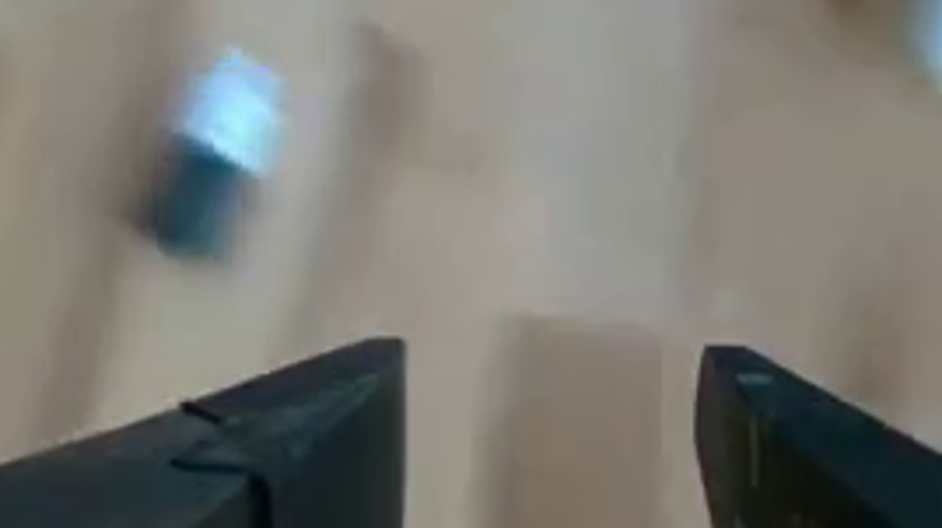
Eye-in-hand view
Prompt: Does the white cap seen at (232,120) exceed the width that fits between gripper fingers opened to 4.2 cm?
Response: no

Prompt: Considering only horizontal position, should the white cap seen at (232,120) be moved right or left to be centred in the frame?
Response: right

